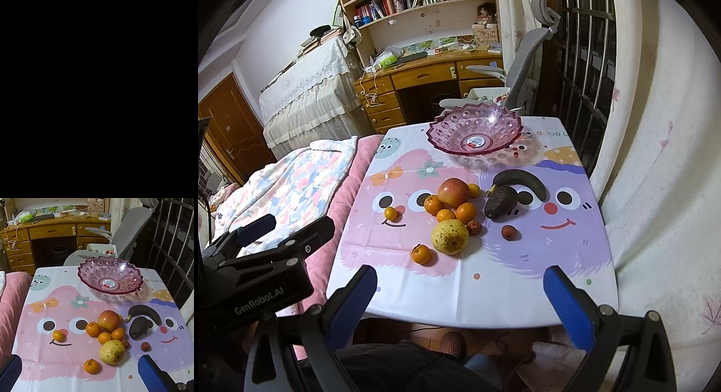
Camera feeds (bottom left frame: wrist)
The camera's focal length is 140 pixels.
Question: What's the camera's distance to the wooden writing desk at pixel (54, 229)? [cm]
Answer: About 123.8cm.

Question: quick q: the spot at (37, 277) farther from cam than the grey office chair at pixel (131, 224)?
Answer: No.

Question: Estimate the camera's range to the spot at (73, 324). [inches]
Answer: About 17.8in.

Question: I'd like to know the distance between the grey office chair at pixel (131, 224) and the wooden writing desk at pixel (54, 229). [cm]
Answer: About 77.3cm.

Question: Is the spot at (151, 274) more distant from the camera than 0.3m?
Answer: Yes.

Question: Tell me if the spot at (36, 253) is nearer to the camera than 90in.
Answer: Yes.

